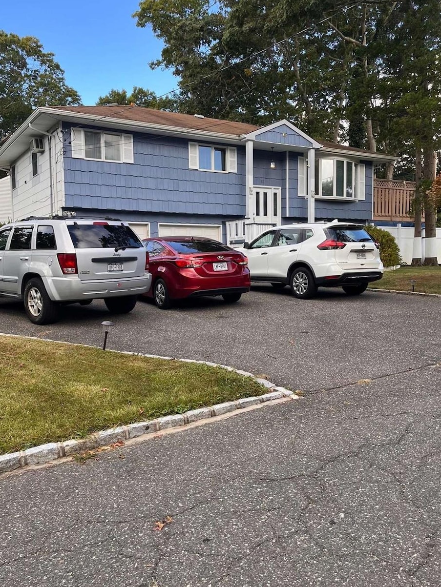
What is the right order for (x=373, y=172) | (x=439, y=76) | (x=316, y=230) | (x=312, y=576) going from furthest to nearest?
(x=373, y=172), (x=439, y=76), (x=316, y=230), (x=312, y=576)

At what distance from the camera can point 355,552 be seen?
2571 mm

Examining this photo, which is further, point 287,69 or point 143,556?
point 287,69

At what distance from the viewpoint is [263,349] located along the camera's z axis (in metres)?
6.88

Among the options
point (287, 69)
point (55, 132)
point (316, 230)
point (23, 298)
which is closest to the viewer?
point (23, 298)

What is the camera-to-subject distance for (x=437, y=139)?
2018 cm

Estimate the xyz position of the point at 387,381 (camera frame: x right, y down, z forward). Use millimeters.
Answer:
(1917, 1018, 5469)

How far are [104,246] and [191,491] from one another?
5893 millimetres

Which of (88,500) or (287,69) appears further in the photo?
(287,69)

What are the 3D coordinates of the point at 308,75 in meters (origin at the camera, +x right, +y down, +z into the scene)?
(5.45, -13.43, 29.06)

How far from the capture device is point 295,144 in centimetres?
2128

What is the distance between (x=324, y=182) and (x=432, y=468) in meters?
20.9

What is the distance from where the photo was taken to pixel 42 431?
3974mm

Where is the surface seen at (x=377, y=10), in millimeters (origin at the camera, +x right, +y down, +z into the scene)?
(9197, -16622, 27639)

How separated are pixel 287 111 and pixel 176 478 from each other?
102ft

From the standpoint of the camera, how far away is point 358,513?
292cm

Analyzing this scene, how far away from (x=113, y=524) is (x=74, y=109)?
672 inches

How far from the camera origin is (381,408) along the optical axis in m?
4.63

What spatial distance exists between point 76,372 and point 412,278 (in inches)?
478

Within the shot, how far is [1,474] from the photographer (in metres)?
3.58

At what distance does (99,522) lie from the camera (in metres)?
2.92

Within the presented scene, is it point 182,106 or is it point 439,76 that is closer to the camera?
point 439,76

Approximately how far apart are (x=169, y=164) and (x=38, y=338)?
13.0 m
